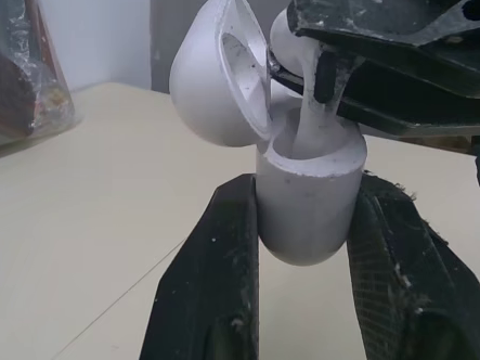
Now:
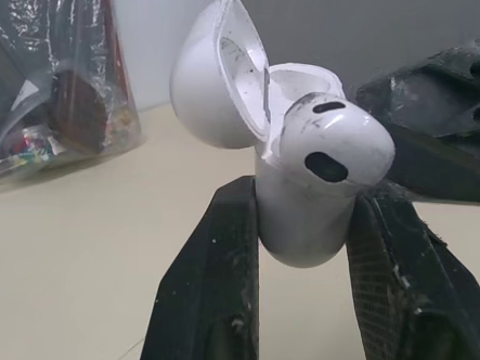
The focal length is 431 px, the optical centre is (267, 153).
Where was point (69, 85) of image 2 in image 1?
out of view
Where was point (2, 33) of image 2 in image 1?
out of view
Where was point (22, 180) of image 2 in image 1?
out of view
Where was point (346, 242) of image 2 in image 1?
on the gripper
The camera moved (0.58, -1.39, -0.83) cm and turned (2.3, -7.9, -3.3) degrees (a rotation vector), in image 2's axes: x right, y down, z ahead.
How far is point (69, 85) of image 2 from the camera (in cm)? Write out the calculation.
Match in image 1: out of view, so can't triangulate
Depth ≈ 52.8 cm
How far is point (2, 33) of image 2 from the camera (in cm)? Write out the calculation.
Match in image 1: out of view, so can't triangulate
Depth ≈ 48.5 cm
